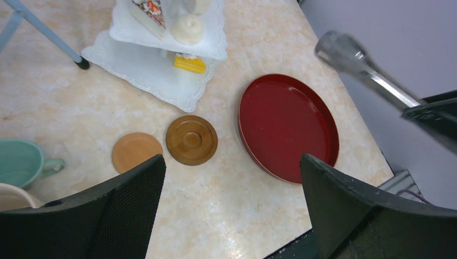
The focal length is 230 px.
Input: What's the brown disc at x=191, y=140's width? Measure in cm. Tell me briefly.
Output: The true width of the brown disc at x=191, y=140 is 10.7 cm.
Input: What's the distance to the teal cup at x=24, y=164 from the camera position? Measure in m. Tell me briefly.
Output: From the lens, the teal cup at x=24, y=164 is about 0.352 m away.
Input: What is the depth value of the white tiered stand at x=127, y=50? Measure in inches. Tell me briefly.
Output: The distance from the camera to the white tiered stand at x=127, y=50 is 20.0 in.
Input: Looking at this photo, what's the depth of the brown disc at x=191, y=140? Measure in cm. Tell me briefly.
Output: The brown disc at x=191, y=140 sits 49.0 cm from the camera.
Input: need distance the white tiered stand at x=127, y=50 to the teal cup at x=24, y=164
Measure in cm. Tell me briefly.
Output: Straight-line distance, the white tiered stand at x=127, y=50 to the teal cup at x=24, y=164: 28.9 cm.
